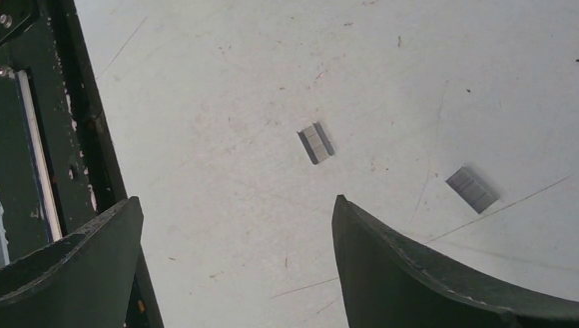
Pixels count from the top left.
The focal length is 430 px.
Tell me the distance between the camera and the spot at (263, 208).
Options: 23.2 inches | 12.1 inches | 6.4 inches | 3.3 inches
12.1 inches
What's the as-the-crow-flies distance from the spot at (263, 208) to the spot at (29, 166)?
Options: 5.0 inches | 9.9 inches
9.9 inches
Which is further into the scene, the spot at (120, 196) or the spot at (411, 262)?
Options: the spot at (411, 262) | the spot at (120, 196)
the spot at (120, 196)
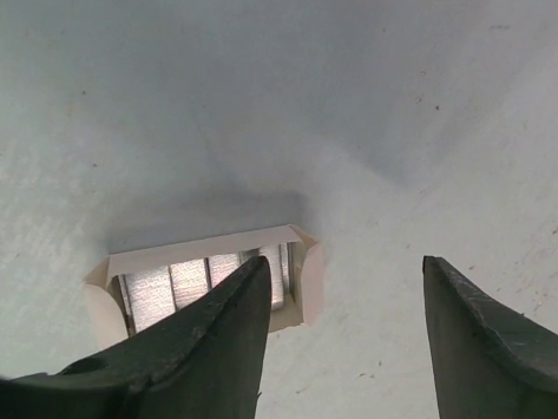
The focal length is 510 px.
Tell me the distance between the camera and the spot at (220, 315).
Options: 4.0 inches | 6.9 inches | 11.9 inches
4.0 inches
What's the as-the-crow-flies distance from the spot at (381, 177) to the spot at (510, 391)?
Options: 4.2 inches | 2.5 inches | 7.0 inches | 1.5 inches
4.2 inches
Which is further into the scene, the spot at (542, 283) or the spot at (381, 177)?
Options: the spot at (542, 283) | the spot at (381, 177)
the spot at (542, 283)
